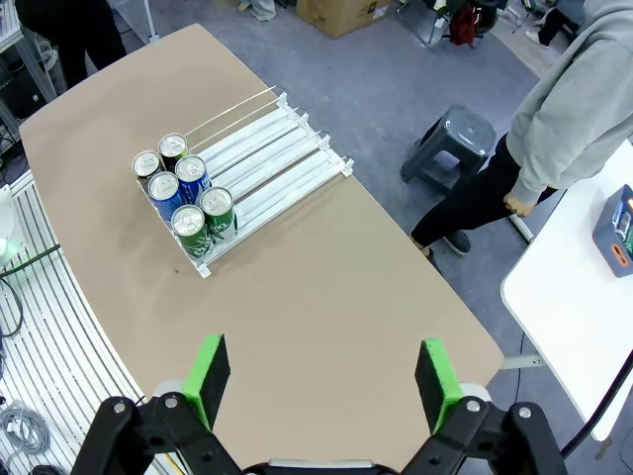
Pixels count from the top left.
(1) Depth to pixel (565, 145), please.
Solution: 63.5 cm
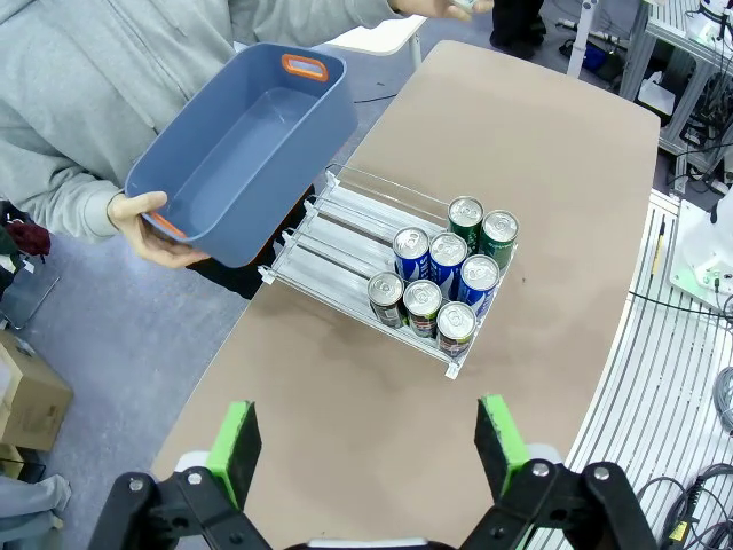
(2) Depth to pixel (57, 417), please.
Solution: 154.9 cm
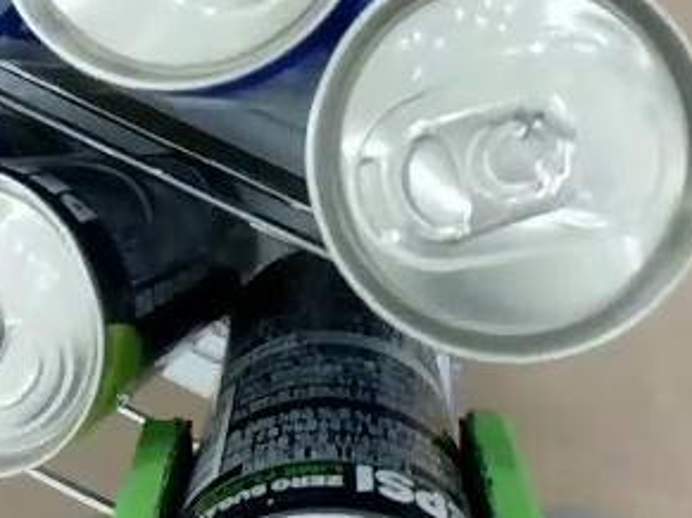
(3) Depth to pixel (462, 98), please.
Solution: 10.2 cm
